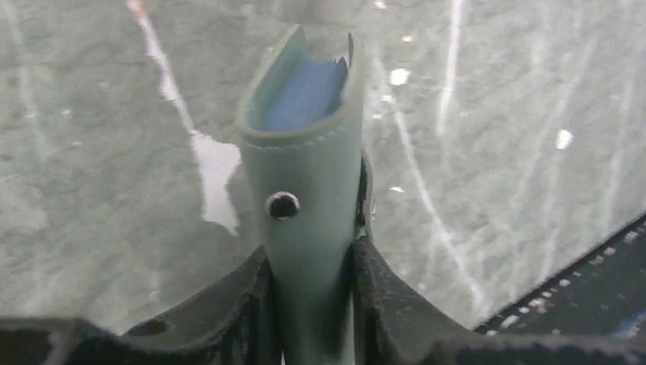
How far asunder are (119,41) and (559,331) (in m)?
0.265

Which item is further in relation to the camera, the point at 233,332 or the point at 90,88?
the point at 90,88

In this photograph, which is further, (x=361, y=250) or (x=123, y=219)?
(x=123, y=219)

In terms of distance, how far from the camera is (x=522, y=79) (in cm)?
21.8

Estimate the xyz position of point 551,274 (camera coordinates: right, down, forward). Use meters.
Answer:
(0.126, 0.051, 0.252)

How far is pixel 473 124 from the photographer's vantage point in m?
0.210

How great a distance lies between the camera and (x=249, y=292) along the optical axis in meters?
0.095

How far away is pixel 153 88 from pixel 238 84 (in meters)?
0.028

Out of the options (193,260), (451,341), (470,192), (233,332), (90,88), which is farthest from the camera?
(470,192)

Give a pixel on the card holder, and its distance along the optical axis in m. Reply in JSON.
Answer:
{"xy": [300, 188], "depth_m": 0.090}

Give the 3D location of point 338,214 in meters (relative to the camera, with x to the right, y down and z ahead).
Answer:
(0.003, 0.007, 0.096)

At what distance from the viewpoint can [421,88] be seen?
0.195m

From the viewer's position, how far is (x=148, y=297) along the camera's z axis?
164 mm

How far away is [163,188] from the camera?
0.159m

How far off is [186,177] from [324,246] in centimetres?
7.9

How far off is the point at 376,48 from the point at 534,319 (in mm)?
175

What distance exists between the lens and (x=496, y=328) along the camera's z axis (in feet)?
0.793

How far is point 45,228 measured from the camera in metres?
0.147
